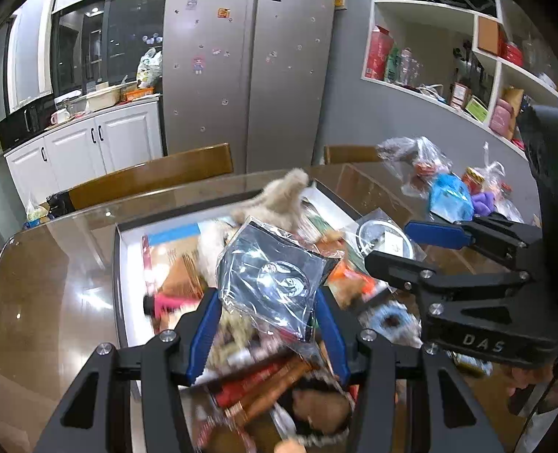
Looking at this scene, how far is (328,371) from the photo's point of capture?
0.165 metres

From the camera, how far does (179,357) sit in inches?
2.58

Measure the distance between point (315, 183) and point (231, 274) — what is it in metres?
0.281

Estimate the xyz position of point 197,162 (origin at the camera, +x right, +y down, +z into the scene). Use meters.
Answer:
(-0.183, -0.145, 0.473)

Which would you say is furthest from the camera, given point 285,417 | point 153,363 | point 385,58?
point 385,58

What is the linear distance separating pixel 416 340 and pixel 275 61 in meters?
1.252

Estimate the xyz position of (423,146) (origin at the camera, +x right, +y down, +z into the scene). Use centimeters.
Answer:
(47.1, -26.1, 59.2)

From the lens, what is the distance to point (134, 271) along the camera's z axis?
0.743 ft

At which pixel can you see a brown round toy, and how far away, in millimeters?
[321,402], 128 millimeters

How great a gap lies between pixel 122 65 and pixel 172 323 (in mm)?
1930

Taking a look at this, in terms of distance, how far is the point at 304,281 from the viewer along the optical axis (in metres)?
0.130

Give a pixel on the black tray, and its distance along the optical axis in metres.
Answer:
[122,281], 0.197 metres

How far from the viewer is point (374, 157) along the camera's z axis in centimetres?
72.0

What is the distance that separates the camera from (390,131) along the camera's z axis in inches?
37.36

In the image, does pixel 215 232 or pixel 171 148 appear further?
pixel 171 148

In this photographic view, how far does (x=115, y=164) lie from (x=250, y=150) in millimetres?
970

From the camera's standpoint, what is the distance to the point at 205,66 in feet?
2.738

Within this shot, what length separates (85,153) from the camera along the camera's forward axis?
41.14 inches

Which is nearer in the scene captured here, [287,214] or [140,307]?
[140,307]
